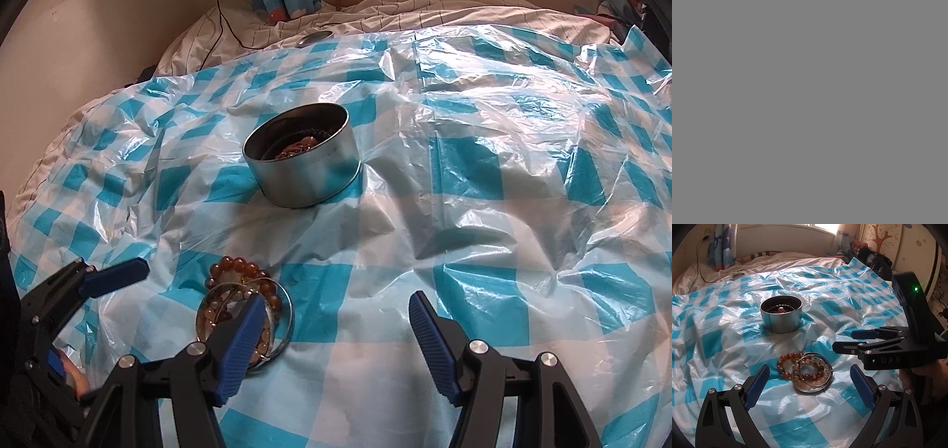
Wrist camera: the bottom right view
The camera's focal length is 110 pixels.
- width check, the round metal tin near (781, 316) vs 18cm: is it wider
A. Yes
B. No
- B
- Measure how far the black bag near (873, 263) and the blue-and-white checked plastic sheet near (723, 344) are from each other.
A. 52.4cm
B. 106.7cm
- B
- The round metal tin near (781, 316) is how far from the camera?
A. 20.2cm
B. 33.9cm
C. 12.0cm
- A
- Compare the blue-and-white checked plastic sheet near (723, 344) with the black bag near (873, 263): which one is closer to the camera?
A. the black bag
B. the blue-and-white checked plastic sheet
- B
